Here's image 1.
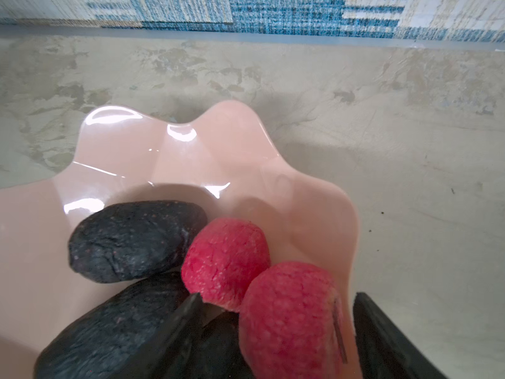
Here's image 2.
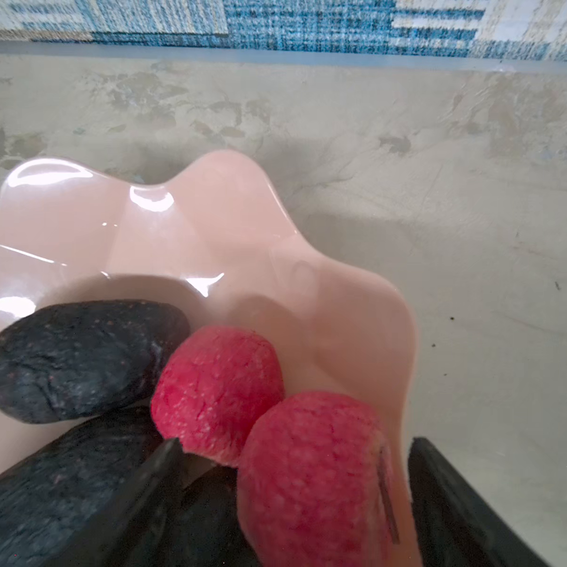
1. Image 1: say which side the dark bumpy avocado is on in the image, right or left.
left
